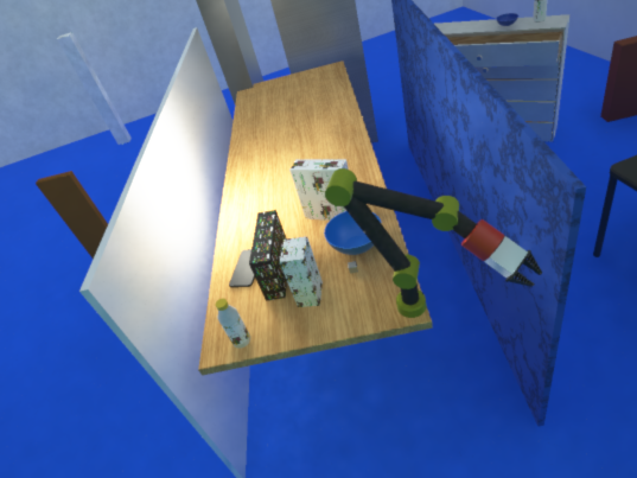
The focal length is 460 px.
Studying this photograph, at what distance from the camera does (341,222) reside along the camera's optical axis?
1.457 meters

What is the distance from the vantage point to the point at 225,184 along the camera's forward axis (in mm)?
1868

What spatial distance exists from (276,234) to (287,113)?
1.055 metres

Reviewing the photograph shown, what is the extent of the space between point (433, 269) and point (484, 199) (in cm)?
67.0

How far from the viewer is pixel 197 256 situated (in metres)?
1.665

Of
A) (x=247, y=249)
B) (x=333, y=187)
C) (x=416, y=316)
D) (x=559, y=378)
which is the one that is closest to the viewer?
(x=333, y=187)

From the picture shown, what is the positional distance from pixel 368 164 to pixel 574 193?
90.3 cm

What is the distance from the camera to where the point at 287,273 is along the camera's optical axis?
1202 millimetres

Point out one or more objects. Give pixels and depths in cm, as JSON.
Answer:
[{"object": "box", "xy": [268, 255], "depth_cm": 124.5}, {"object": "bottle", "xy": [233, 324], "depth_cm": 117.5}]

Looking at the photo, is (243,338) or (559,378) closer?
(243,338)

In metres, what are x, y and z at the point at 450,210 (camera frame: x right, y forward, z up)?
(0.295, 1.033, 0.064)

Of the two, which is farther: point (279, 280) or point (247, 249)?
point (247, 249)

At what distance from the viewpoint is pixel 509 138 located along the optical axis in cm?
119.6

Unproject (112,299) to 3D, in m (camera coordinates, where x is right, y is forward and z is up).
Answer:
(-0.474, 1.063, -0.139)

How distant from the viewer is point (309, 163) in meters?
1.449

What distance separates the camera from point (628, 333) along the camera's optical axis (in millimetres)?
1719

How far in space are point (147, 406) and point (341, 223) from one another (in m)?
1.209

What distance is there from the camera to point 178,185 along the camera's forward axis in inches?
64.31
